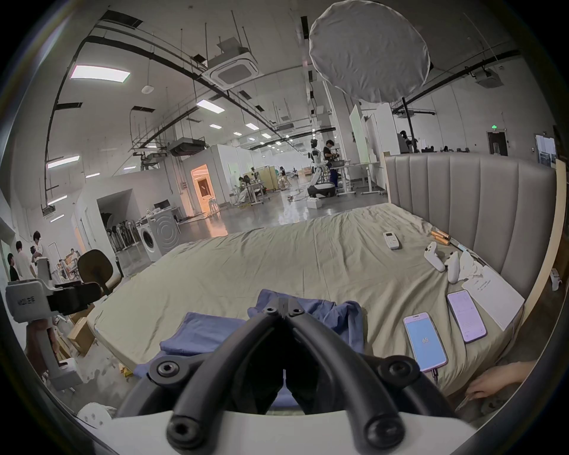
Which of pixel 197,187 and pixel 180,116 is at the front, depth-wise? Pixel 180,116.
Is pixel 188,213 further away from the camera than pixel 309,228? True or false? True.
Pixel 412,212 is it farther from camera than pixel 173,148? True or false? False.
What depth does the camera see pixel 190,164 at, in meters? 6.86 m.
How far is pixel 309,228 located from pixel 188,213, in meters? 7.69 m.
